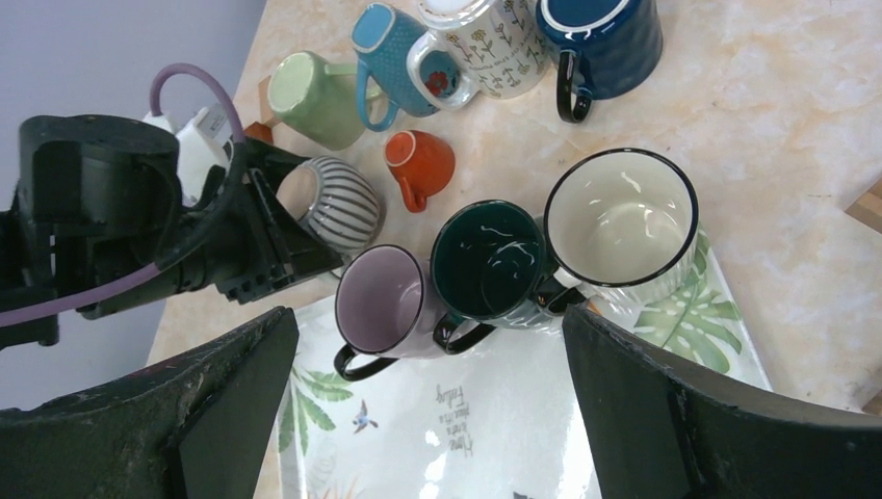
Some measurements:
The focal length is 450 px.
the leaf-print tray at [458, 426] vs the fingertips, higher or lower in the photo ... lower
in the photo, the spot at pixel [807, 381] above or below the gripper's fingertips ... below
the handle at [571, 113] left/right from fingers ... right by 11.4 cm
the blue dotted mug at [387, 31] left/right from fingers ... left by 4.4 cm
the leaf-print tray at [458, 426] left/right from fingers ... right by 1.9 cm
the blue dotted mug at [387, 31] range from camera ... 40.5 cm
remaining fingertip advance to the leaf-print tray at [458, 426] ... 5.7 cm
